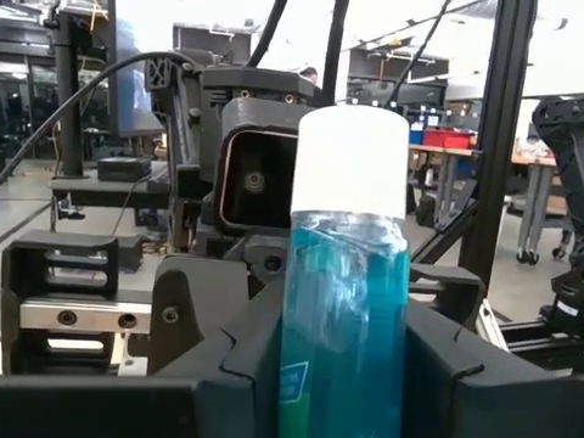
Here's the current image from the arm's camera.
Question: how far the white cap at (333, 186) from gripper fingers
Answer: Approximately 38 millimeters.

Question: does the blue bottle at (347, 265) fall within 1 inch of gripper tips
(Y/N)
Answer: N.

